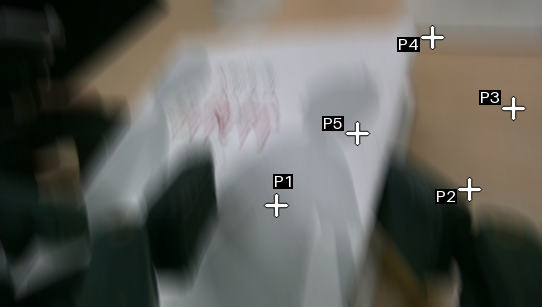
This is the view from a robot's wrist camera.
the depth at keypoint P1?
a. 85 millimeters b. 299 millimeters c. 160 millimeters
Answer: a. 85 millimeters
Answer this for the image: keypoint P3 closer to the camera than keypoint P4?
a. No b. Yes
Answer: b. Yes
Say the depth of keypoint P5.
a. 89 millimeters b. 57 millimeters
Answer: a. 89 millimeters
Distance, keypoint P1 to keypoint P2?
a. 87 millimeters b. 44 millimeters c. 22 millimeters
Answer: a. 87 millimeters
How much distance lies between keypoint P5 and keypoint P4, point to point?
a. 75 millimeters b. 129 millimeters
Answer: b. 129 millimeters
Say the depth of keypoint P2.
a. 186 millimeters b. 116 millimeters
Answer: b. 116 millimeters
